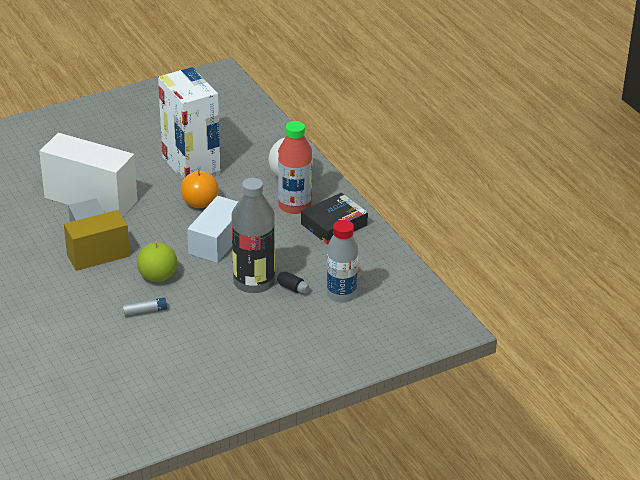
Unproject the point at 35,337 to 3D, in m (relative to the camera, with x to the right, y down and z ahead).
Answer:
(-0.417, 0.143, 2.375)

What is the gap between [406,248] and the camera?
8.381ft

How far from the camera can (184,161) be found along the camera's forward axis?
265.7 centimetres

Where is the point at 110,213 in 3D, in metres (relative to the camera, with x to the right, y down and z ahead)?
(-0.325, -0.041, 2.513)

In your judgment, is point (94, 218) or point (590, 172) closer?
point (94, 218)

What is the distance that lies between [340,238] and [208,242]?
0.235 meters

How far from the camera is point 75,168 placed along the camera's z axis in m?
2.579

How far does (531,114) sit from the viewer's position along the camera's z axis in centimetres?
425.6

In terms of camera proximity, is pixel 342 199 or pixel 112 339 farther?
pixel 342 199

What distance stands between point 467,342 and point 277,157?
0.488 meters

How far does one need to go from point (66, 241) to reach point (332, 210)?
42.3 cm

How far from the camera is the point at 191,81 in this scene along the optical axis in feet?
8.646

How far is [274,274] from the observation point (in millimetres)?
2474

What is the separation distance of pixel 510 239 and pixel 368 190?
15.07 inches

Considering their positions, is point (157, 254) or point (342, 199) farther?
point (342, 199)

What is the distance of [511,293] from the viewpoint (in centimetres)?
366.9

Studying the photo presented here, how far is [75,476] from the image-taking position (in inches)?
84.82
